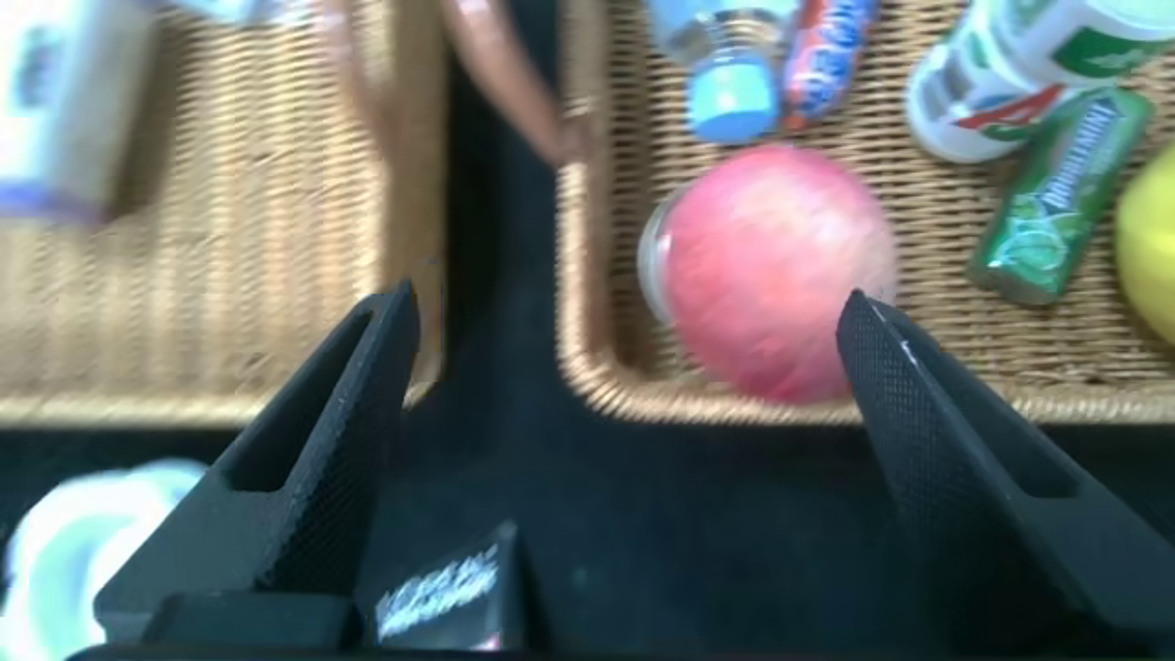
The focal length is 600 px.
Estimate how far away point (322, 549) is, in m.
0.08
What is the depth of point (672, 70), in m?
0.26
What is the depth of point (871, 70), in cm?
25.1
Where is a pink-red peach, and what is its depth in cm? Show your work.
Position in the image: (772, 267)
Endpoints: (715, 380), (821, 155)
Apparent size = √((821 − 715)² + (380 − 155)²) = 249 px
Actual size ≈ 6.9 cm
Depth = focal length × actual size / apparent size = 600 × 6.9 / 249 = 16.6 cm
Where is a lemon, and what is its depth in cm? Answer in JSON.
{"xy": [1146, 257], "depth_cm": 19.8}
